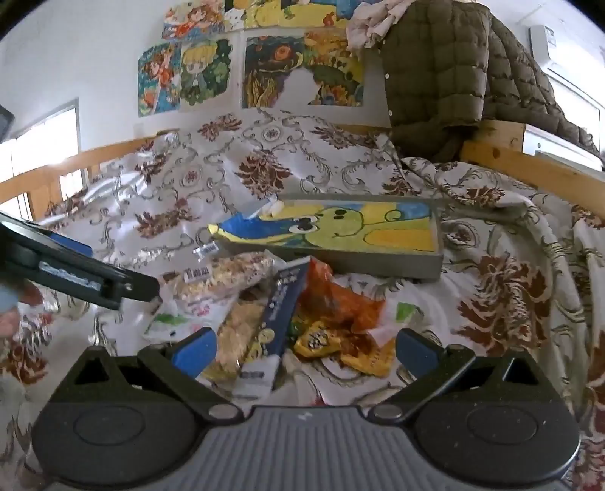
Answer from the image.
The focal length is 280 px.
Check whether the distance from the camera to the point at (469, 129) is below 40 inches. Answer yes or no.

Yes.

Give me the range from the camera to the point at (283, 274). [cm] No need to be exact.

About 33 centimetres.

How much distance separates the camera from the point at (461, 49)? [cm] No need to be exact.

About 50 centimetres.

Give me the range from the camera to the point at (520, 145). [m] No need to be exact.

About 0.44 metres.

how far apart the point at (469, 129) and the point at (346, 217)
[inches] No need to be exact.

About 18 inches.

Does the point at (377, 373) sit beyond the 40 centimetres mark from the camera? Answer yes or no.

No.

